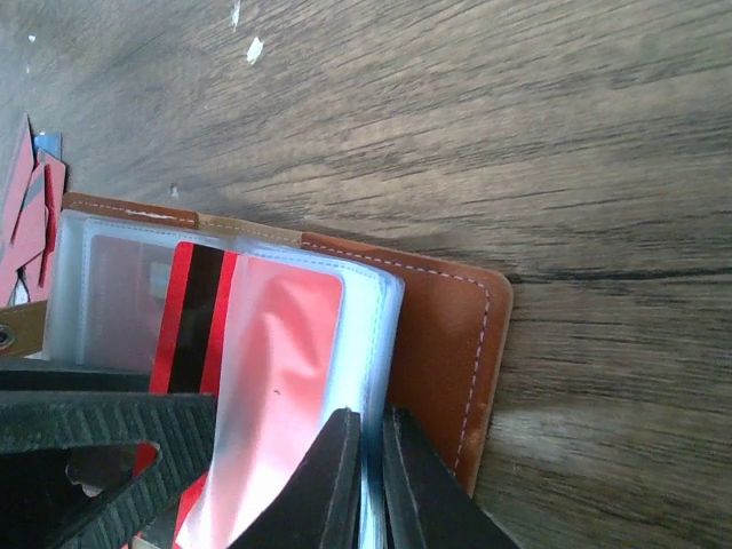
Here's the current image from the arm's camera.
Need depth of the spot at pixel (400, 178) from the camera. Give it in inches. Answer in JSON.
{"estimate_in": 4.0}

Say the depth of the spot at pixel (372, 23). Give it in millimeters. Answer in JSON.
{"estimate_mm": 106}

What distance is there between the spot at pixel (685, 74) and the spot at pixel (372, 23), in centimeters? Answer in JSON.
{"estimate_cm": 6.8}

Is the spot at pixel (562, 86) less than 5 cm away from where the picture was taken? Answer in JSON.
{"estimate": false}

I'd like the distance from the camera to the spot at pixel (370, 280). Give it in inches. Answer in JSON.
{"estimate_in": 3.7}

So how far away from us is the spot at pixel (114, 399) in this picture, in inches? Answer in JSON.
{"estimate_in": 4.0}

